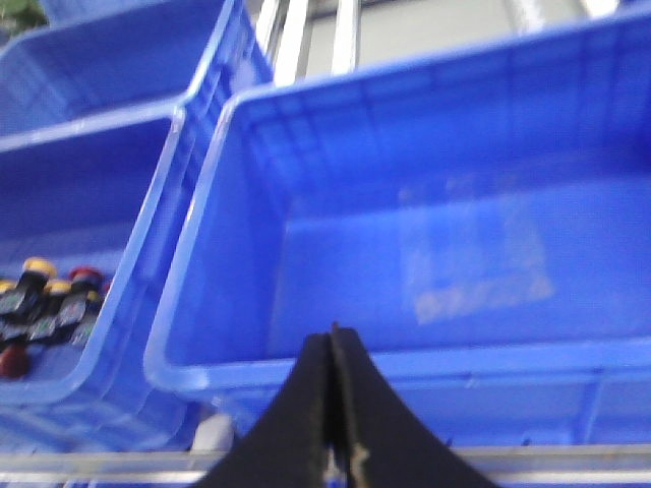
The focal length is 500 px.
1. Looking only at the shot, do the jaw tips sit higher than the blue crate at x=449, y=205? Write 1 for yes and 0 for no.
0
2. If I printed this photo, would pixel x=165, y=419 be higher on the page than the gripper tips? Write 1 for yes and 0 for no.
0
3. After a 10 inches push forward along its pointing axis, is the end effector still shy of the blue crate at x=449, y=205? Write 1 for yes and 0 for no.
1
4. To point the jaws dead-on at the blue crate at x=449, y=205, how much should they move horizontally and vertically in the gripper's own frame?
right: 5 inches; down: 4 inches
